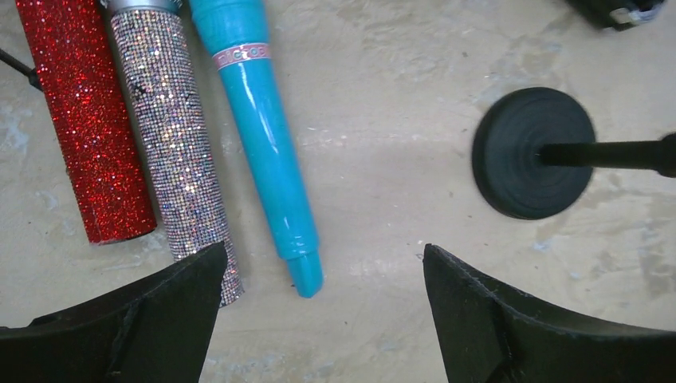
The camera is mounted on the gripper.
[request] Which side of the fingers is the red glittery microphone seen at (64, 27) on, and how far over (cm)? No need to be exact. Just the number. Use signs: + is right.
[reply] -15
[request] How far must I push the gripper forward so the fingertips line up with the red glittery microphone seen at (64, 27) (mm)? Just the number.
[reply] 114
